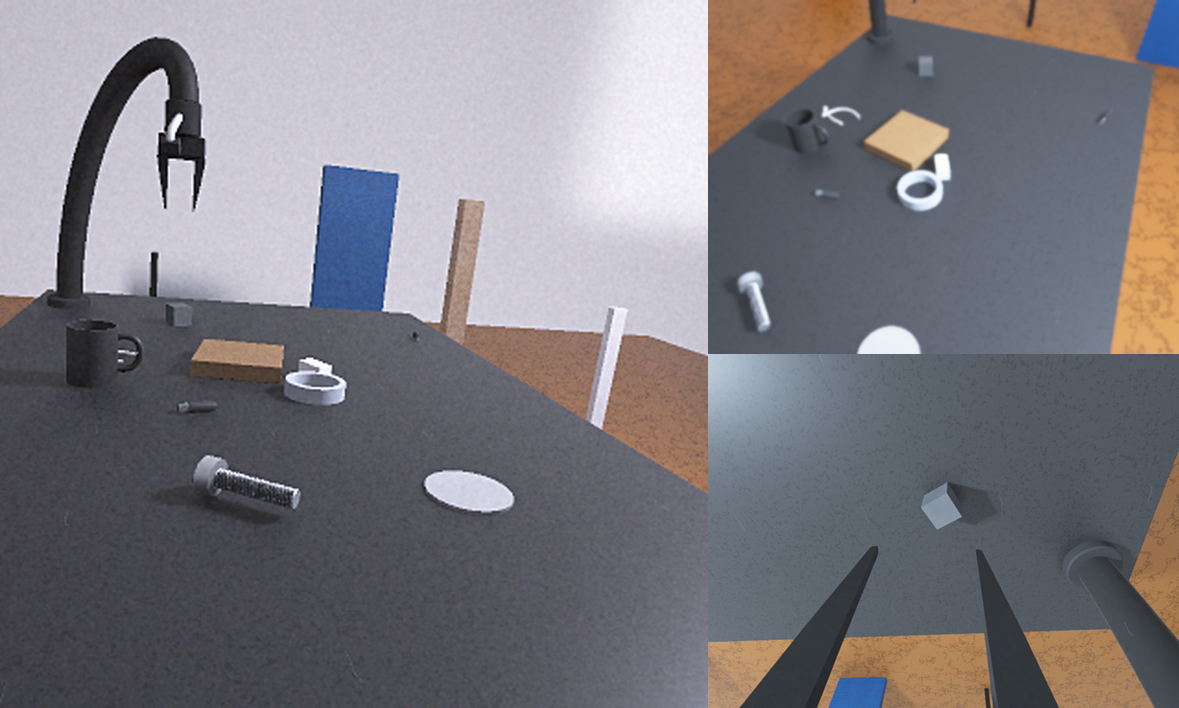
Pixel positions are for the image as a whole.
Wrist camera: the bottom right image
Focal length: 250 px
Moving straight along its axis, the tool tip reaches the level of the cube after 0.202 metres.
